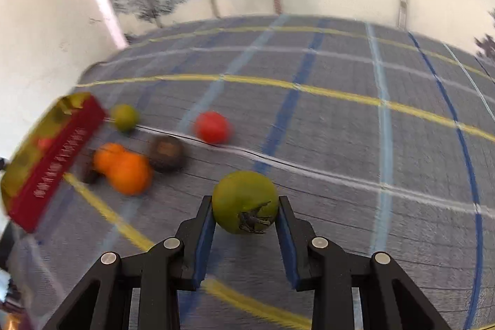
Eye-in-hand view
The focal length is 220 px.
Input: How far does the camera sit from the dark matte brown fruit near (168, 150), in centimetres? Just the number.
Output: 18
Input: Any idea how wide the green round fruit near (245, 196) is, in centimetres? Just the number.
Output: 3
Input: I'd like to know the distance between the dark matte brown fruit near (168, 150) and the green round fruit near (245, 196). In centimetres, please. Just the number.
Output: 10
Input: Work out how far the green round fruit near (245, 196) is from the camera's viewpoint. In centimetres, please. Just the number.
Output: 10
